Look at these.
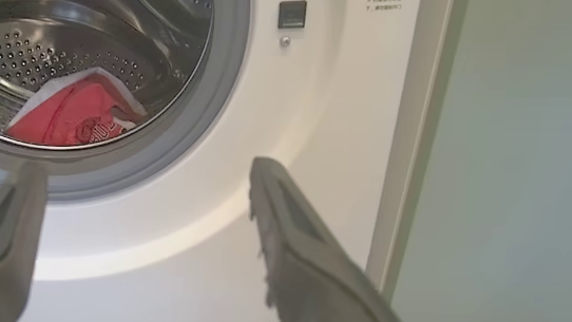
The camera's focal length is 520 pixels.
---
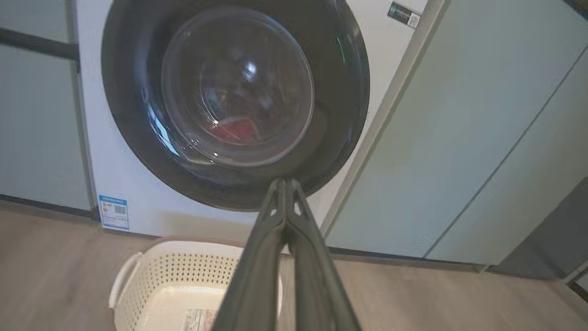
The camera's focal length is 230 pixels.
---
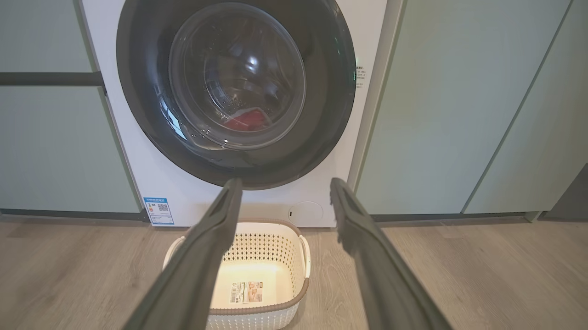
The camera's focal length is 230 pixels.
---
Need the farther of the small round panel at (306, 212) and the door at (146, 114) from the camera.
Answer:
the small round panel
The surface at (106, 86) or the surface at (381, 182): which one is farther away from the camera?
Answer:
the surface at (381, 182)
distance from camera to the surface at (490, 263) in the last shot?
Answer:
71.8 cm
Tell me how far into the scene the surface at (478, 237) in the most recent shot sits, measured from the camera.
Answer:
82.0 cm
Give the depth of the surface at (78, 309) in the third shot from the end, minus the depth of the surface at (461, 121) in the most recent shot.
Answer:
-8.5 cm
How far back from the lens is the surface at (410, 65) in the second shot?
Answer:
46.9 cm
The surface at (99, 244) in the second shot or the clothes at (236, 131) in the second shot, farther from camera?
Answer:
the surface at (99, 244) in the second shot
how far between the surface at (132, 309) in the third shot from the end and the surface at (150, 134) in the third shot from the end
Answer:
19.7 cm
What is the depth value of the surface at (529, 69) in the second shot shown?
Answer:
51.0 cm
